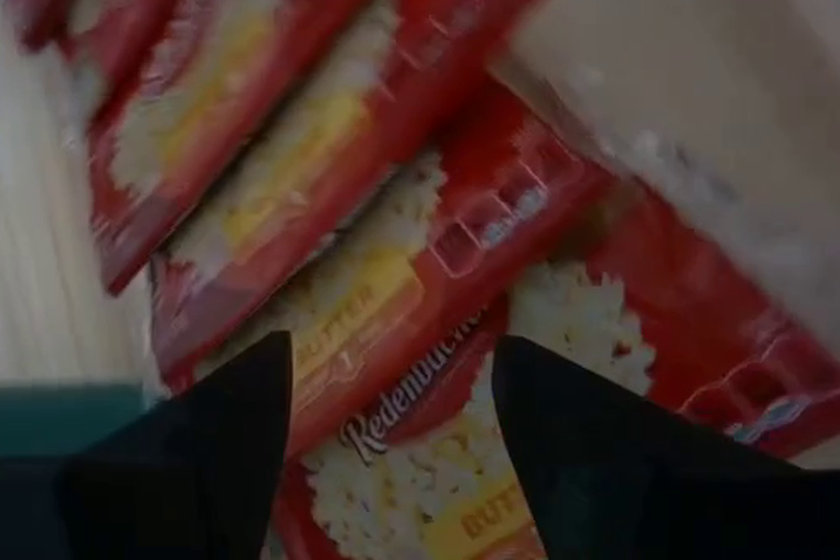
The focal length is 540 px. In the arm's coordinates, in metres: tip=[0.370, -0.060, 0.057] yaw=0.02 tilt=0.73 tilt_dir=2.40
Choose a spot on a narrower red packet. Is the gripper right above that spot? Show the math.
Narrower red packet: at (388, 317)
Spot straight below the gripper: (498, 352)
Gap right in the image: about -0.023 m
Gap up in the image: about 0.009 m
Image right, in the arm's axes = (cos(yaw), sin(yaw)) = (cos(0.02), sin(0.02)) = (1.000, 0.020)
Image up, in the arm's axes = (-sin(yaw), cos(yaw)) = (-0.020, 1.000)
Move = gap right * image right + gap up * image up = -0.023 * (1.000, 0.020) + 0.009 * (-0.020, 1.000) = (-0.023, 0.009) m
New position = tip + move = (0.370, -0.060) + (-0.023, 0.009) = (0.347, -0.051) m
Length of the move = sqrt((-0.023)^2 + 0.009^2) = 0.025 m
Lined up (within 0.02 m)? 0.025 >= 0.02, so no
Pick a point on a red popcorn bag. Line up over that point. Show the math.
Red popcorn bag: at (126, 4)
Spot straight below the gripper: (498, 352)
Gap right in the image: about -0.144 m
Gap up in the image: about 0.146 m
Image right, in the arm's axes = (cos(yaw), sin(yaw)) = (cos(0.02), sin(0.02)) = (1.000, 0.020)
Image up, in the arm's axes = (-sin(yaw), cos(yaw)) = (-0.020, 1.000)
Move = gap right * image right + gap up * image up = -0.144 * (1.000, 0.020) + 0.146 * (-0.020, 1.000) = (-0.147, 0.143) m
New position = tip + move = (0.370, -0.060) + (-0.147, 0.143) = (0.223, 0.083) m
Length of the move = sqrt((-0.147)^2 + 0.143^2) = 0.205 m
Lined up before moving (within 0.02 m)? 0.205 >= 0.02, so no
